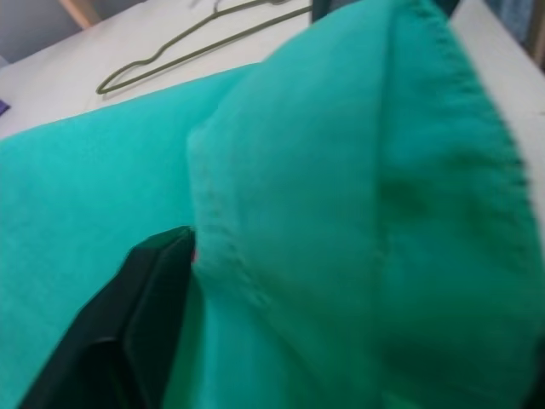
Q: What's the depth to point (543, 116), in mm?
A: 156 mm
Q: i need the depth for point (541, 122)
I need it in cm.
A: 15.4 cm
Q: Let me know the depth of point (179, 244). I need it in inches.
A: 3.2 in
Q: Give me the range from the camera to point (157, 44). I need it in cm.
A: 39.7 cm
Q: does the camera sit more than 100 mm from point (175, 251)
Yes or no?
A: no
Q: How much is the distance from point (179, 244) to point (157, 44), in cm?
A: 39.1 cm
